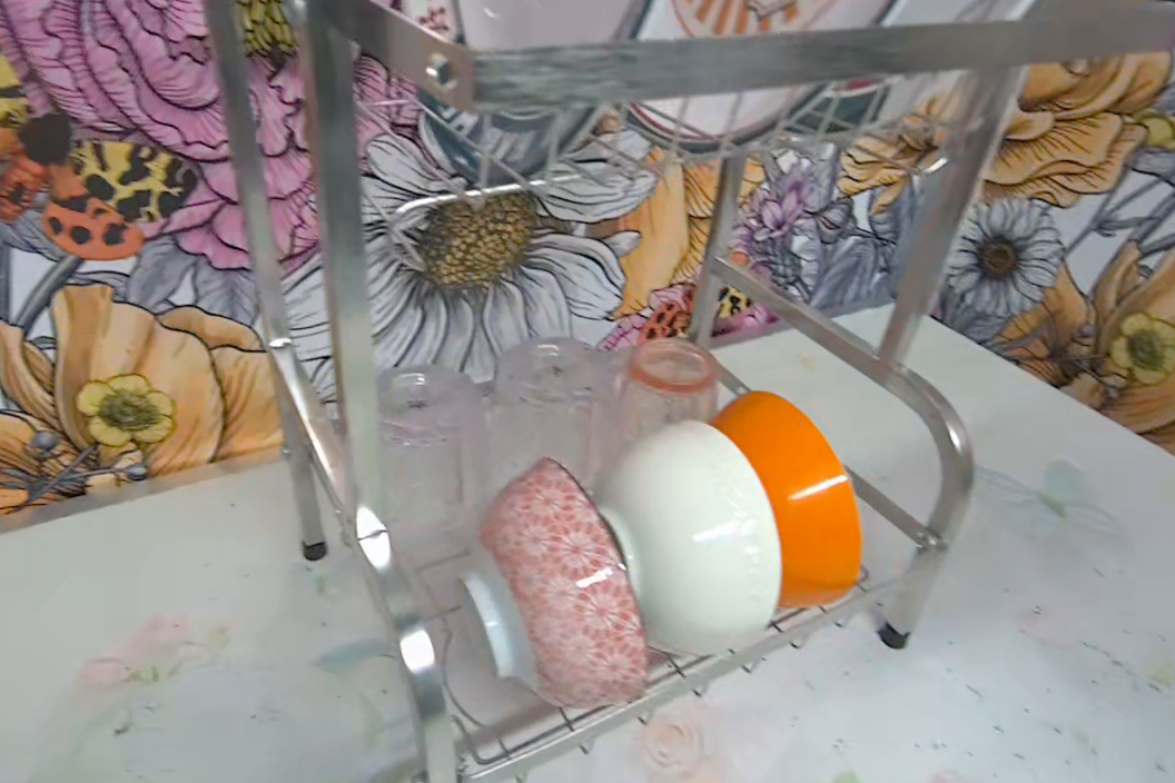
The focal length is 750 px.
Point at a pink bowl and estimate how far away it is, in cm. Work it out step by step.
Pixel: (568, 582)
Opposite edges: (513, 604), (624, 566)
Size in pixels = √((624 − 513)² + (604 − 566)²) = 117 px
Physical size ≈ 5.0 cm
Distance = focal length × physical size / size in pixels = 750 × 5.0 / 117 = 32.1 cm
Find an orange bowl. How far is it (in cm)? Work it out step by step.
Pixel: (803, 501)
Opposite edges: (759, 392), (835, 599)
Size in pixels = √((835 − 759)² + (599 − 392)²) = 221 px
Physical size ≈ 10.7 cm
Distance = focal length × physical size / size in pixels = 750 × 10.7 / 221 = 36.3 cm
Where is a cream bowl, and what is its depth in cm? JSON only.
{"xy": [701, 534], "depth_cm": 33.9}
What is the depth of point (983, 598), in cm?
51.2
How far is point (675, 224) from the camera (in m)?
0.696
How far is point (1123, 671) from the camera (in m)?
0.472
